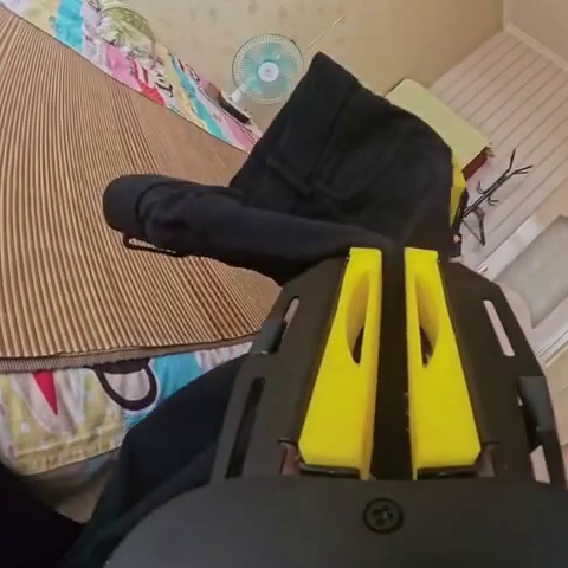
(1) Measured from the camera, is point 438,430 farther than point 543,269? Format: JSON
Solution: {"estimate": false}
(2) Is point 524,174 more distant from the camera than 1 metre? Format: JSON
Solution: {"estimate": true}
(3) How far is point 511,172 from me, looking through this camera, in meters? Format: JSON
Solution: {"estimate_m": 2.33}
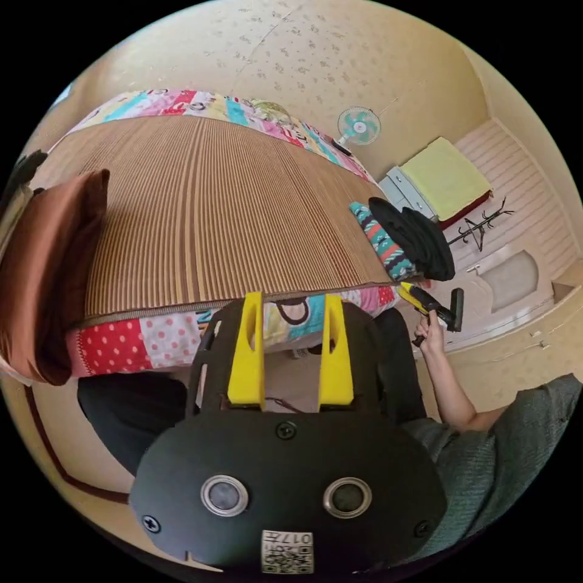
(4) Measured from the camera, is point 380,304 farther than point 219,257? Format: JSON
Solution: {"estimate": true}
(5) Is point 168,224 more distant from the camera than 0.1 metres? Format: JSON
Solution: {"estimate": true}
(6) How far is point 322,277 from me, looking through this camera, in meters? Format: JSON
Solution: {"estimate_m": 0.41}
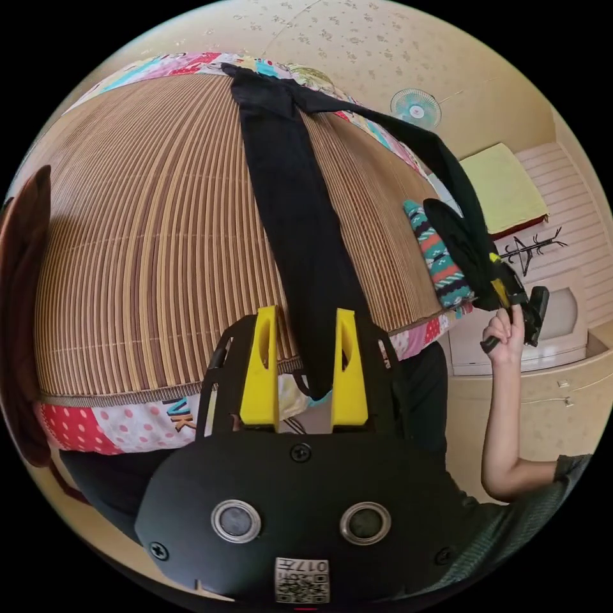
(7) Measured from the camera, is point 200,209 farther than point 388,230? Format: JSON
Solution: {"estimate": false}
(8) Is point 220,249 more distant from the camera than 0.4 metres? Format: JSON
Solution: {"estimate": false}
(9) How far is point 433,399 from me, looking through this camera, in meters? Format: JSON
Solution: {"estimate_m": 0.40}
